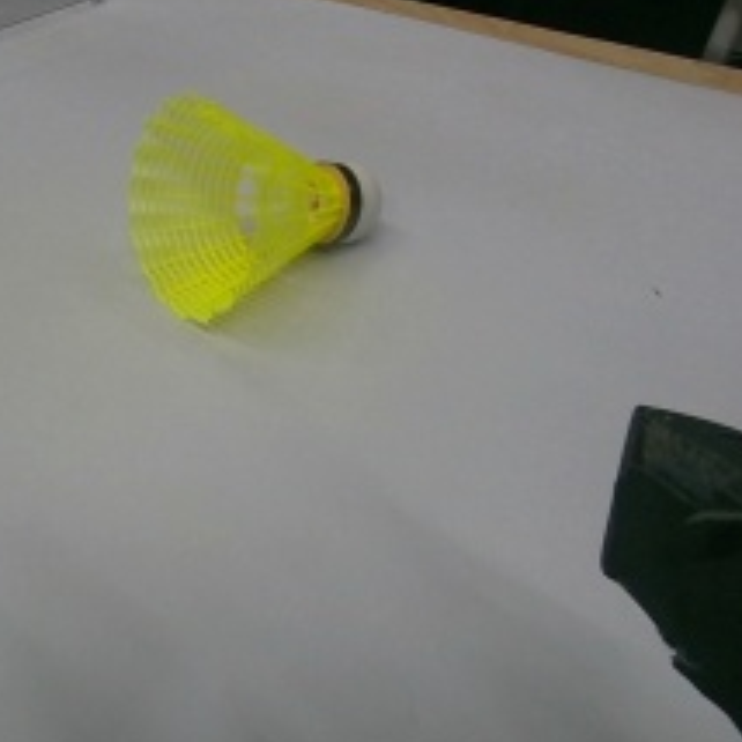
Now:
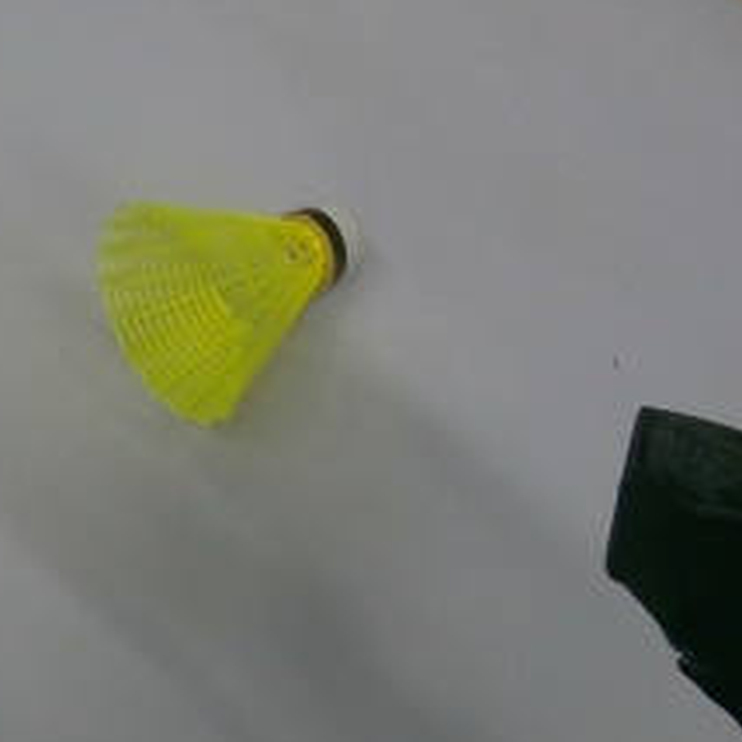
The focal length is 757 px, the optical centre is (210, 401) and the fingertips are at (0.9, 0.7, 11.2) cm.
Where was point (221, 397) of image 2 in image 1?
[224, 298]
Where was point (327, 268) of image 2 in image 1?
[342, 215]
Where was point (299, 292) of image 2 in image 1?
[313, 228]
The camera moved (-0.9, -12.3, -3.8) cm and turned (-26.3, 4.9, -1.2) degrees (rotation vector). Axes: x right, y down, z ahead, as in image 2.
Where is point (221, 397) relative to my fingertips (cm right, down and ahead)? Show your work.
In image 1: (224, 298)
Lens distortion: small
With the camera's turn undone = (224, 298) rotated by (26.3, -4.9, 1.2) degrees = (161, -112)
Disparity in y = -112 - 397 = -509 px
Pixels from centre = -112 - 401 = -513 px
Depth = (focal length · move down - pixels from centre · move ahead) / disparity = (757 · (-12.3) - (-513) · (-3.8)) / (-509) = (-9311.1 - 1949.4) / (-509) = -11260.5 / (-509) = 22.1 cm
Right of the camera = (x - centre x) · depth / focal length = (221 - 210) · 22.1 / 757 = 0.3 cm
Down from the camera = (y - centre y) · depth / focal length = (397 - 401) · 22.1 / 757 = -0.1 cm
From the fingertips = (right, down, depth) - fingertips = (0.3, -0.1, 22.1) - (0.9, 0.7, 11.2) = (-0.6, -0.8, 10.9) cm
Is that point where the fingertips would close? no
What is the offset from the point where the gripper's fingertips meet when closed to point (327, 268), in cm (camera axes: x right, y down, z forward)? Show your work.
In image 1: (342, 215)
Lens distortion: small
With the camera's turn undone = (342, 215) rotated by (26.3, -4.9, 1.2) degrees = (310, -227)
Disparity in y = -227 - 268 = -495 px
Pixels from centre = -227 - 401 = -628 px
Depth = (focal length · move down - pixels from centre · move ahead) / disparity = (757 · (-12.3) - (-628) · (-3.8)) / (-495) = (-9311.1 - 2386.4) / (-495) = -11697.5 / (-495) = 23.6 cm
Right of the camera = (x - centre x) · depth / focal length = (327 - 210) · 23.6 / 757 = 3.6 cm
Down from the camera = (y - centre y) · depth / focal length = (268 - 401) · 23.6 / 757 = -4.1 cm
From the fingertips = (right, down, depth) - fingertips = (3.6, -4.1, 23.6) - (0.9, 0.7, 11.2) = (2.7, -4.8, 12.4) cm
Is that point where the fingertips would close? no
